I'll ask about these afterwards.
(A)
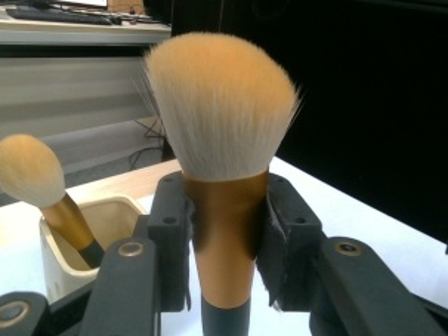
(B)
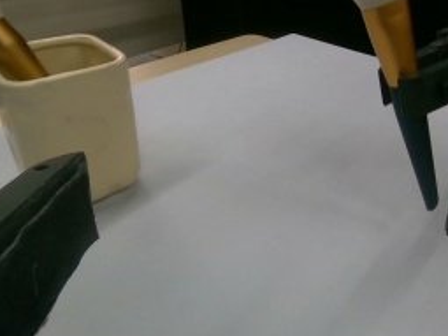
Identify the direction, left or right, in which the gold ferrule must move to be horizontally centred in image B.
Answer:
left
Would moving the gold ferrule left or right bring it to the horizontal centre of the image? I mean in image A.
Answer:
right
